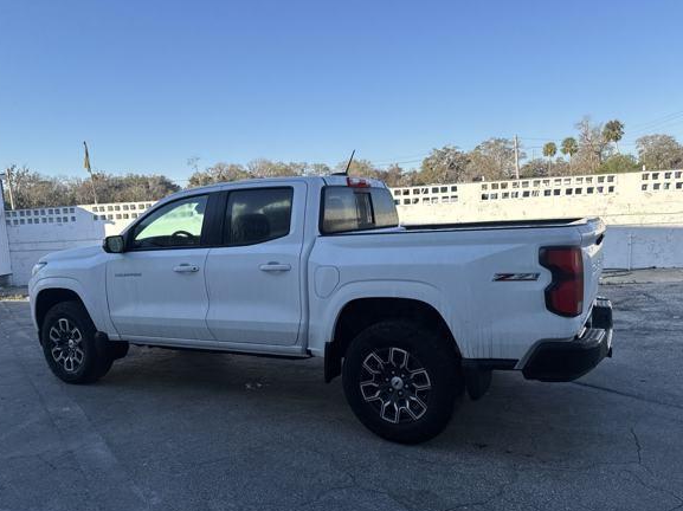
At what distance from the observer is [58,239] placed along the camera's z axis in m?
14.9

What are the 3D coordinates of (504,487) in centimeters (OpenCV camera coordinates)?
(98, 139, 322)

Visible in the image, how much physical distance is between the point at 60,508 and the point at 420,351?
7.83ft

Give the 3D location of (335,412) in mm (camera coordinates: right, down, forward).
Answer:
(-50, 1318, 4543)

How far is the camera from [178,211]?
5.02 meters

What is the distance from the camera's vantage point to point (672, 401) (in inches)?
178

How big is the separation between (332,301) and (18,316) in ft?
29.3

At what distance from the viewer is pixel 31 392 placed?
5.44 m

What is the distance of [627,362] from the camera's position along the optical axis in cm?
567

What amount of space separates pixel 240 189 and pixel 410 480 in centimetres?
273

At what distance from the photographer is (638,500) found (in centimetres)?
301

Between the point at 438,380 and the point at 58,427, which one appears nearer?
the point at 438,380

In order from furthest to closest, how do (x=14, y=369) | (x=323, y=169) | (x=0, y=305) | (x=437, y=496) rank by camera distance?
1. (x=323, y=169)
2. (x=0, y=305)
3. (x=14, y=369)
4. (x=437, y=496)

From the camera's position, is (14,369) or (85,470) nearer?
(85,470)

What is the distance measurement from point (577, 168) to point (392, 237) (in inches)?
2031

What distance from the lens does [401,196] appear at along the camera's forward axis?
43.2 ft

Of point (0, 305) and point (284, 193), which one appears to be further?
point (0, 305)

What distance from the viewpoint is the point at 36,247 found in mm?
15130

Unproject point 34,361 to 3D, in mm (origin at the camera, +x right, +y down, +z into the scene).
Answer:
(-3823, 1321, 6751)

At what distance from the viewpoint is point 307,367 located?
19.6ft

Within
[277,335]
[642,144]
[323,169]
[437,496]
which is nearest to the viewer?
[437,496]

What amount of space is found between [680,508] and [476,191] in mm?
10393

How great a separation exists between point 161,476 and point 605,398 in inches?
143
